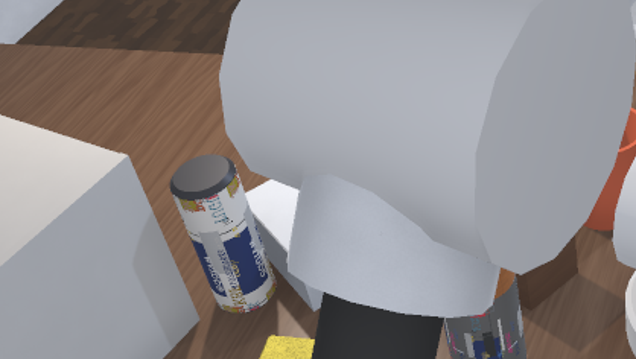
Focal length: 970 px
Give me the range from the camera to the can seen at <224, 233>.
about 29.3 in

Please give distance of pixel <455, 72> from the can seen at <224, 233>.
about 19.1 in

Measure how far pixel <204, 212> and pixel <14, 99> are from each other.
about 21.6 in

